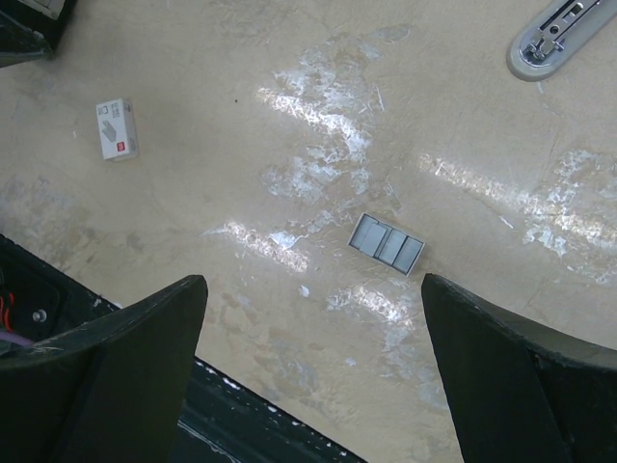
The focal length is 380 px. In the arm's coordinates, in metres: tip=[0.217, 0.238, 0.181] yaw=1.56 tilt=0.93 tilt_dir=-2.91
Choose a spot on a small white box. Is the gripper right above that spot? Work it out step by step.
Small white box: pixel (114, 115)
Spot straight below the gripper: (377, 263)
Offset right in the picture ≈ -0.256 m
Offset up in the picture ≈ 0.142 m
Picture right, in the arm's axes = (cos(yaw), sin(yaw)) = (cos(1.56), sin(1.56)) = (0.011, 1.000)
Picture up, in the arm's axes = (-sin(yaw), cos(yaw)) = (-1.000, 0.011)
Move = offset right × picture right + offset up × picture up = -0.256 × (0.011, 1.000) + 0.142 × (-1.000, 0.011) = (-0.145, -0.254) m
Target = tip + move = (0.217, 0.238) + (-0.145, -0.254) = (0.072, -0.016) m
Length of the move = √((-0.145)² + (-0.254)²) = 0.292 m
Lined up (within 0.02 m)? 0.292 ≥ 0.02, so no
